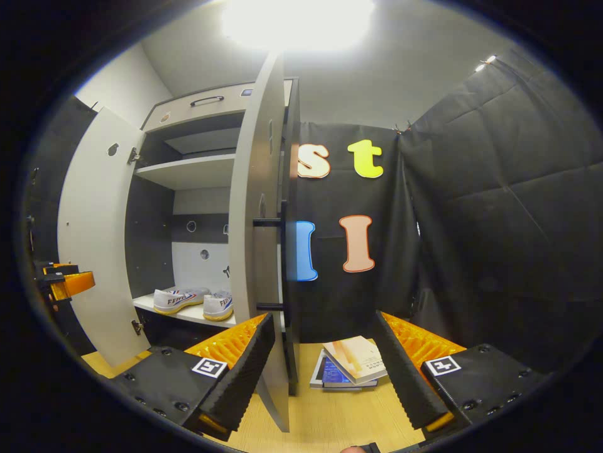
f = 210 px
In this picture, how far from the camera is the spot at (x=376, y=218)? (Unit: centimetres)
98.0 cm or so.
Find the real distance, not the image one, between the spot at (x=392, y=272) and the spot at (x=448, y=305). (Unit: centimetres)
I'd say 36.6 cm.
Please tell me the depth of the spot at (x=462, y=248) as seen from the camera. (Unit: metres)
The spot at (x=462, y=248) sits about 0.562 m away.
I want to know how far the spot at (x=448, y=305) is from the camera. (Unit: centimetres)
61.7 cm, roughly.
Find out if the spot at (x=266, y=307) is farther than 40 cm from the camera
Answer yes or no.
No
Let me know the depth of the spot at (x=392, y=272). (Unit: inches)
36.7 in.
